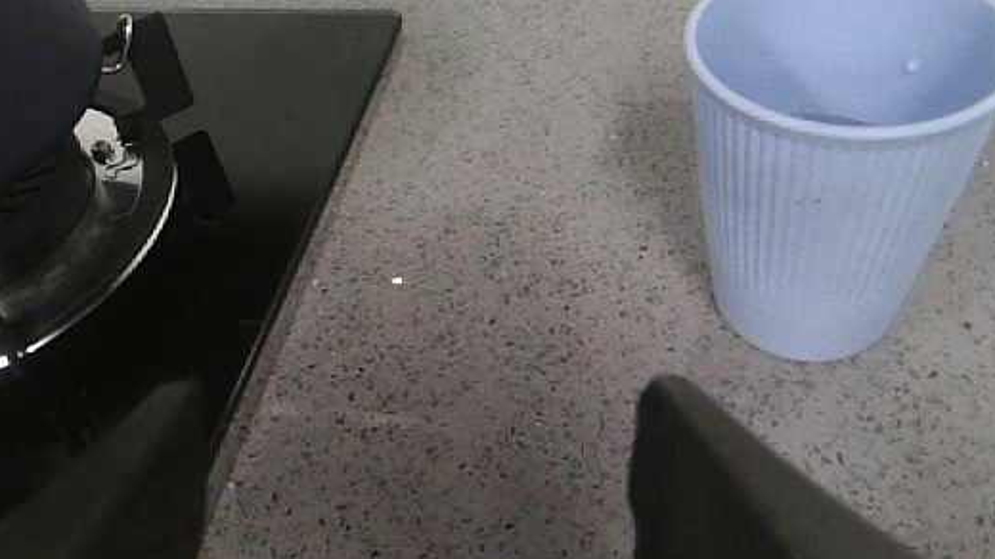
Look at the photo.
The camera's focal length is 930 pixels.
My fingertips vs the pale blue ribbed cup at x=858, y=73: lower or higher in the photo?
lower
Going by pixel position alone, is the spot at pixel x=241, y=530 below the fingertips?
yes
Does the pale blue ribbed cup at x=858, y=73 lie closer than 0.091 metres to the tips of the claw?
no
